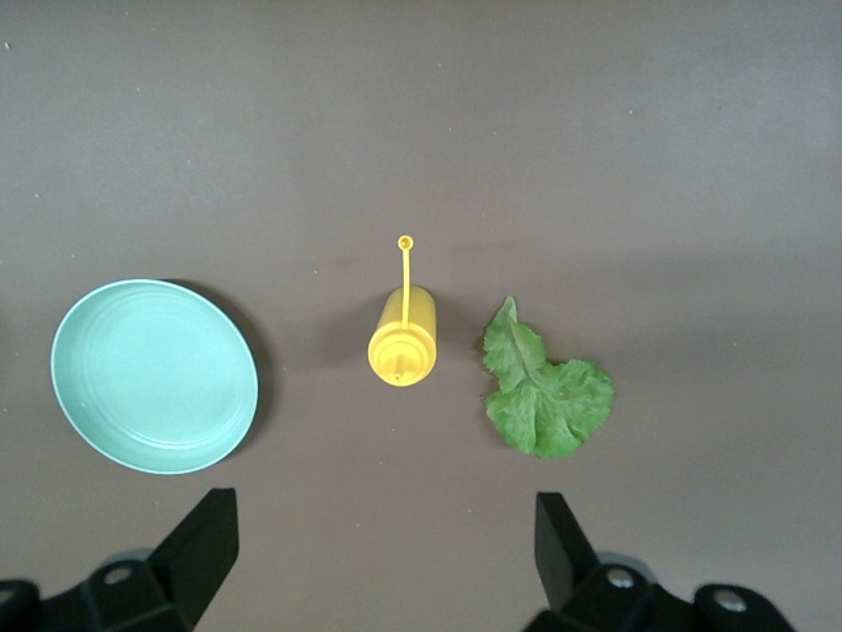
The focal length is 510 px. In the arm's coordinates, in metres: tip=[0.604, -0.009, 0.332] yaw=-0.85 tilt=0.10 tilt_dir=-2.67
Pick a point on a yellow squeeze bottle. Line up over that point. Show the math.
Yellow squeeze bottle: at (401, 348)
Spot straight below the gripper: (411, 351)
Offset right in the picture: about -0.006 m
Offset up in the picture: about 0.002 m
Picture right, in the arm's axes = (cos(yaw), sin(yaw)) = (cos(-0.85), sin(-0.85)) = (0.660, -0.751)
Picture up, in the arm's axes = (-sin(yaw), cos(yaw)) = (0.751, 0.660)
Move = offset right * picture right + offset up * picture up = -0.006 * (0.660, -0.751) + 0.002 * (0.751, 0.660) = (-0.002, 0.006) m
New position = tip + move = (0.604, -0.009) + (-0.002, 0.006) = (0.602, -0.003) m
Length of the move = sqrt((-0.002)^2 + 0.006^2) = 0.006 m
Lined up before the move (within 0.02 m)? 0.006 < 0.02, so yes
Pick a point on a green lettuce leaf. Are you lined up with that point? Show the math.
Green lettuce leaf: at (547, 407)
Spot straight below the gripper: (411, 351)
Offset right in the picture: about 0.126 m
Offset up in the picture: about -0.099 m
Picture right, in the arm's axes = (cos(yaw), sin(yaw)) = (cos(-0.85), sin(-0.85)) = (0.660, -0.751)
Picture up, in the arm's axes = (-sin(yaw), cos(yaw)) = (0.751, 0.660)
Move = offset right * picture right + offset up * picture up = 0.126 * (0.660, -0.751) + (-0.099) * (0.751, 0.660) = (0.009, -0.160) m
New position = tip + move = (0.604, -0.009) + (0.009, -0.160) = (0.613, -0.169) m
Length of the move = sqrt(0.009^2 + (-0.160)^2) = 0.160 m
Lined up (within 0.02 m)? 0.160 >= 0.02, so no
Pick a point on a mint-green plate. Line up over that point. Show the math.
Mint-green plate: at (155, 374)
Spot straight below the gripper: (411, 351)
Offset right in the picture: about -0.261 m
Offset up in the picture: about -0.064 m
Picture right, in the arm's axes = (cos(yaw), sin(yaw)) = (cos(-0.85), sin(-0.85)) = (0.660, -0.751)
Picture up, in the arm's axes = (-sin(yaw), cos(yaw)) = (0.751, 0.660)
Move = offset right * picture right + offset up * picture up = -0.261 * (0.660, -0.751) + (-0.064) * (0.751, 0.660) = (-0.220, 0.154) m
New position = tip + move = (0.604, -0.009) + (-0.220, 0.154) = (0.384, 0.145) m
Length of the move = sqrt((-0.220)^2 + 0.154^2) = 0.269 m
Lined up before the move (within 0.02 m)? 0.269 >= 0.02, so no
